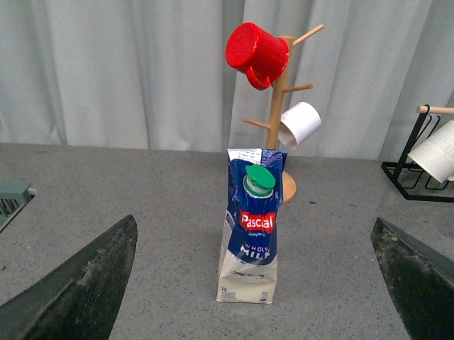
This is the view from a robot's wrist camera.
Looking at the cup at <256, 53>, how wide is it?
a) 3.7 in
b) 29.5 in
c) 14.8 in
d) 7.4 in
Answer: a)
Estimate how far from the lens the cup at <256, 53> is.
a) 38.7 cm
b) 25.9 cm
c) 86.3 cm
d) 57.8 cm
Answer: a)
